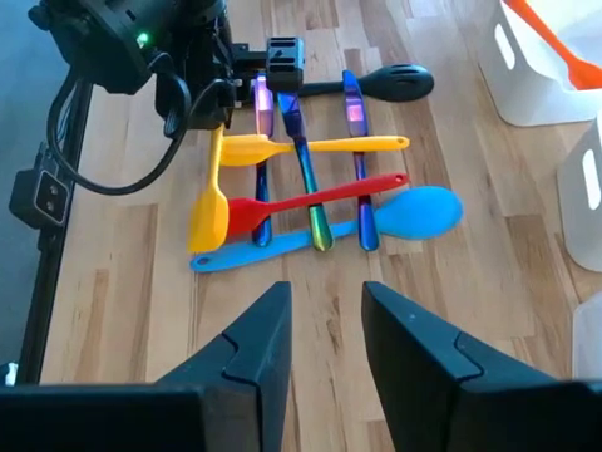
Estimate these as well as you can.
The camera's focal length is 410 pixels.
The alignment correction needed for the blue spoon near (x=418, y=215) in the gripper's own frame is 11.4 cm right and 7.7 cm down.
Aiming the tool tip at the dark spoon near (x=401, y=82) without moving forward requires 11.5 cm right and 4.6 cm up.
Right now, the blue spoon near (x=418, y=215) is 31.8 cm from the gripper tips.
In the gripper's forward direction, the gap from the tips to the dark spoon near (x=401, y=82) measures 40.3 cm.
